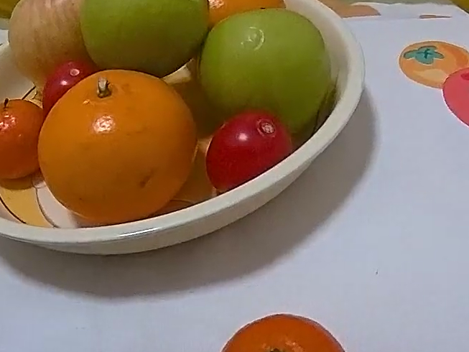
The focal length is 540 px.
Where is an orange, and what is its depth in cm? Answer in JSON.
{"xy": [120, 139], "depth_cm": 17.4}
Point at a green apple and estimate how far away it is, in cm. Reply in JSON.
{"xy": [144, 16], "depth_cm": 18.9}
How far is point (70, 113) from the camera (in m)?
0.18
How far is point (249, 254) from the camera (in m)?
0.20
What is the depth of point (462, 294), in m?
0.18
